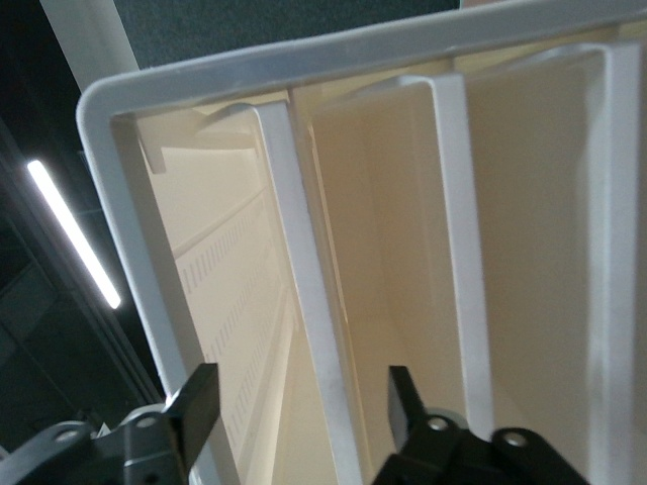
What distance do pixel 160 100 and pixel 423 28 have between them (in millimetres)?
96

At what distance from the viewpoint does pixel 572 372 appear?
0.702 ft

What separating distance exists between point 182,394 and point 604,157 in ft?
0.61

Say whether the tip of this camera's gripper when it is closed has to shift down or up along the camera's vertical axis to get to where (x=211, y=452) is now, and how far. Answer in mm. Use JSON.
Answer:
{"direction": "down", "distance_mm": 34}

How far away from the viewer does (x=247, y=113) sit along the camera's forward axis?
0.481ft

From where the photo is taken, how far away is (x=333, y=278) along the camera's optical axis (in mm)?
178

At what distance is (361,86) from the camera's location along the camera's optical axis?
154 millimetres

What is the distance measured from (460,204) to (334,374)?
8.7cm

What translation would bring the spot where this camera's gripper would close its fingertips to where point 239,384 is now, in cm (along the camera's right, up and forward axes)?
(-4.5, -2.4, 8.2)

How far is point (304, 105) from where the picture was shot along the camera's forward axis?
0.514ft

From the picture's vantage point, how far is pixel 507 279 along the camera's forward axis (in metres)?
0.24

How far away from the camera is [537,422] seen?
26.2cm

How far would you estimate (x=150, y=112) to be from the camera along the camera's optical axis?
0.14 metres

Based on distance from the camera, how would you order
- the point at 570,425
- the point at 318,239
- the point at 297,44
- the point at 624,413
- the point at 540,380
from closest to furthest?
1. the point at 297,44
2. the point at 318,239
3. the point at 624,413
4. the point at 570,425
5. the point at 540,380

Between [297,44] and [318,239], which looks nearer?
[297,44]

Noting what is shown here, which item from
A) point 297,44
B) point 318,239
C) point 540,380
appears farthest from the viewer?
point 540,380

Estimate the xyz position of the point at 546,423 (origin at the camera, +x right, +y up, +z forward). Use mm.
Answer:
(142, -115, 251)

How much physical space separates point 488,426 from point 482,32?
0.551 ft

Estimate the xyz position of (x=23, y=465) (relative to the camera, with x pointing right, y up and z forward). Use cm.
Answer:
(-7.2, -5.2, 9.2)

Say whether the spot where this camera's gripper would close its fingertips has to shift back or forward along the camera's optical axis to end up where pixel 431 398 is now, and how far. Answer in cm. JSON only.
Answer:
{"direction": "forward", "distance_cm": 9.6}

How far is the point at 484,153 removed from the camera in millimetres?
212

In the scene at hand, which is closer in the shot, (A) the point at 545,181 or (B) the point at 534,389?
(A) the point at 545,181

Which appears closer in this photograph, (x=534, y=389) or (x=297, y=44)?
(x=297, y=44)

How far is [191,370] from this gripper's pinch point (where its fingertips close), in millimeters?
50

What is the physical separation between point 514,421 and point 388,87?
0.26m

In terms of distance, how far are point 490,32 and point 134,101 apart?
0.13 m

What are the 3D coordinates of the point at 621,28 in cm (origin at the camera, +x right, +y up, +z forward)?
(10.8, 8.0, 14.3)
